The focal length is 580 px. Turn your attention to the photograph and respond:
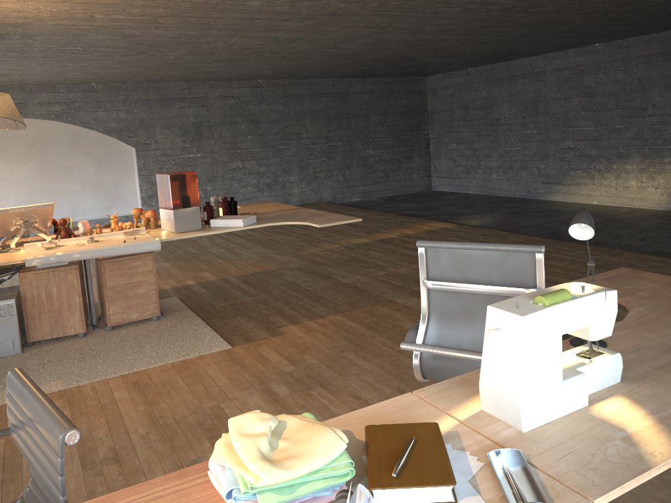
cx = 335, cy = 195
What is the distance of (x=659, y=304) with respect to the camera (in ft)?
6.70

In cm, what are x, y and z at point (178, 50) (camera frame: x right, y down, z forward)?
(-188, -173, 693)

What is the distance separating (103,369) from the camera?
146 inches

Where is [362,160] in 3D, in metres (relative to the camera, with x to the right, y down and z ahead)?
(0.57, -0.74, 12.45)

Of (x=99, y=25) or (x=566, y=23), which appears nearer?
(x=99, y=25)

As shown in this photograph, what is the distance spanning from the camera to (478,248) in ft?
6.41

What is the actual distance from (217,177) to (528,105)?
5928 mm

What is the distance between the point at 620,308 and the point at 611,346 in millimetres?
2831

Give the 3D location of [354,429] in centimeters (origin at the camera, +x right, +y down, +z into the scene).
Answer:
(4, 54, 133)

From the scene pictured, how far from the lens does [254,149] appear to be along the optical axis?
36.9ft

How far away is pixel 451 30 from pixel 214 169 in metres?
5.64

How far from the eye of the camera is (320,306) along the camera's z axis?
4.76 m

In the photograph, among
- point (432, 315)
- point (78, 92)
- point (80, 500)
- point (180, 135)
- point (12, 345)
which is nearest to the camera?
point (432, 315)

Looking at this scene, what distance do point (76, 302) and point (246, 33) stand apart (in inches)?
127

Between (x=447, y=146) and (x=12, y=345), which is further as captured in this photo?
(x=447, y=146)

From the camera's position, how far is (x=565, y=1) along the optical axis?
18.4 feet

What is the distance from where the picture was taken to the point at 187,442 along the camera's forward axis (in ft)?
9.05

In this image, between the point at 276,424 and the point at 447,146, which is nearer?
the point at 276,424

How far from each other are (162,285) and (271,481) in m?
5.12

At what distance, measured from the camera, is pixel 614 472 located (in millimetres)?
1107

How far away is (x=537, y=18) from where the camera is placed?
6.46 meters

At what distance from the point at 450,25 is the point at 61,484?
20.2 ft

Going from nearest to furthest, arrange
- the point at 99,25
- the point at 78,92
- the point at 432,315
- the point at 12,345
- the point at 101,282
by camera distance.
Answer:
the point at 432,315, the point at 12,345, the point at 101,282, the point at 99,25, the point at 78,92
